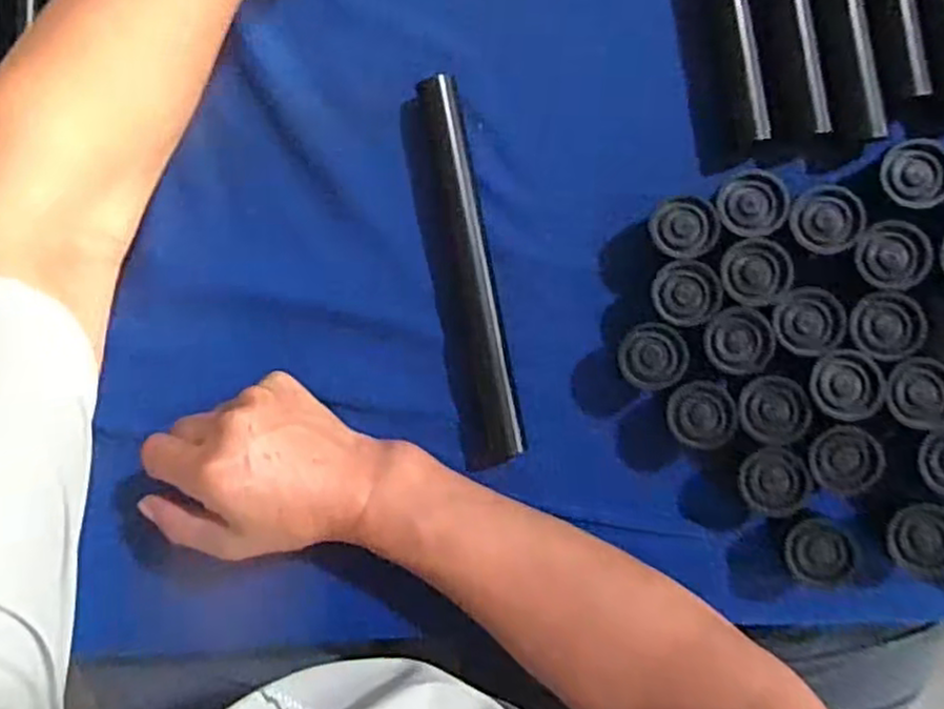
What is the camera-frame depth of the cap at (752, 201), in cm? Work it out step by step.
Opposite edges: (714, 204), (790, 204)
Physical size across the line of sight ≈ 4.2 cm
Size in pixels = 790 - 714 = 76 px
Focal length ≈ 720 px
Distance from the camera = focal length * physical size / size in pixels = 720 * 4.2 / 76 = 39.8 cm
